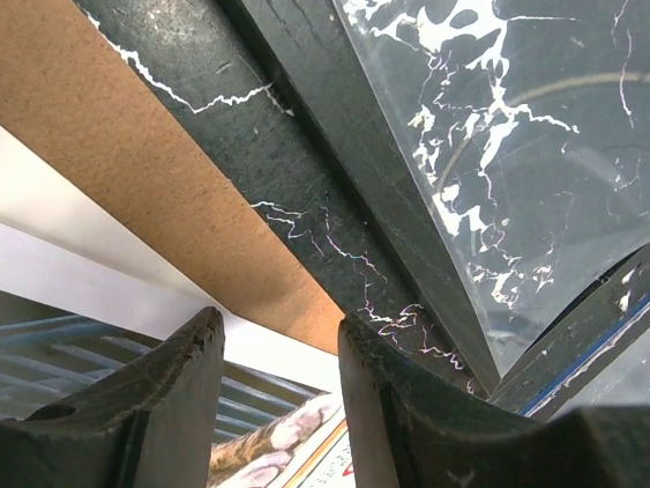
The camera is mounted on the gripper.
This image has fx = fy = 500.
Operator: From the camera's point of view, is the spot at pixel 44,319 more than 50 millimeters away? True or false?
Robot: True
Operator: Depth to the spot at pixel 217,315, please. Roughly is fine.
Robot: Approximately 134 millimeters
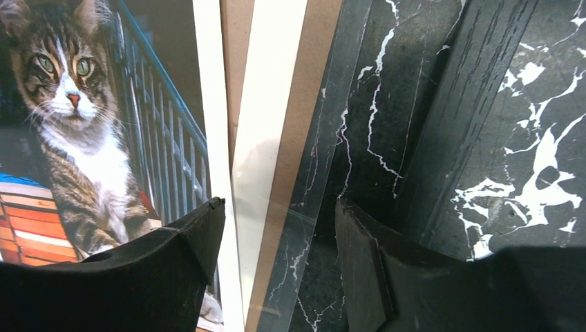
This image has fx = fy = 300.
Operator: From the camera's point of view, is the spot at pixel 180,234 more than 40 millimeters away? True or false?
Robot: True
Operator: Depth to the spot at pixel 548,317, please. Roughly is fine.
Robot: Approximately 31 millimeters
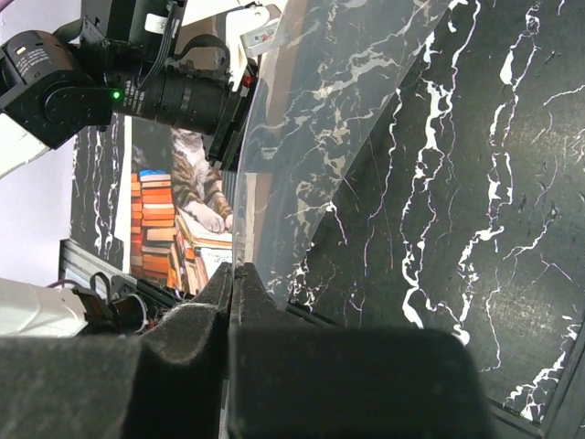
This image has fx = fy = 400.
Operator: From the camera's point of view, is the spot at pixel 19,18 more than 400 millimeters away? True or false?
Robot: True
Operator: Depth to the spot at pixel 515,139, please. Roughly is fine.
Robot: Approximately 348 millimeters
